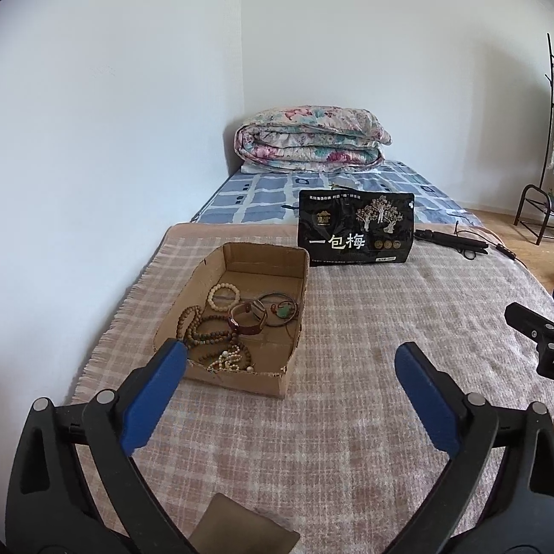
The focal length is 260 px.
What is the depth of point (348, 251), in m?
0.505
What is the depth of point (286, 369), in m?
0.257
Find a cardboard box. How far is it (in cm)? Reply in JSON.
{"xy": [259, 270], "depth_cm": 49.1}
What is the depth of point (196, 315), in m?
0.383
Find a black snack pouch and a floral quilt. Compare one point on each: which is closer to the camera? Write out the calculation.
Black snack pouch: at (349, 226), depth ~ 49.0 cm
Floral quilt: at (304, 137), depth ~ 110.6 cm
Compare the depths: 49.0 < 110.6
Closer to the camera: black snack pouch
